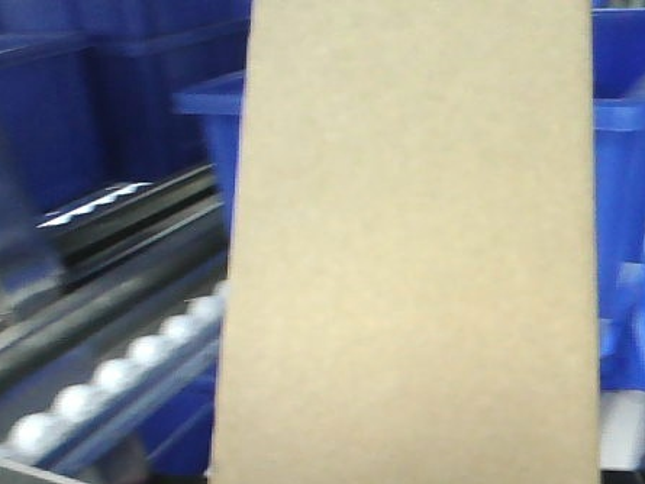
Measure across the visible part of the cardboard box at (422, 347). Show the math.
Actual span ~ 4.6 cm
Opposite edges: (222, 347), (597, 347)
Apparent span = 597 - 222 = 375 px
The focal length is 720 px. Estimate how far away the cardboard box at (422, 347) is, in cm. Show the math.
Distance = focal length * actual span / apparent span = 720 * 4.6 / 375 = 8.8 cm
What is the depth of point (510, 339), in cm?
8.7
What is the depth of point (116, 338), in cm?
57.5
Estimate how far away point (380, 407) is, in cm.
8.6
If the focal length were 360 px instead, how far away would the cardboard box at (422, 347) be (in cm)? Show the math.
Distance = focal length * actual span / apparent span = 360 * 4.6 / 375 = 4.4 cm
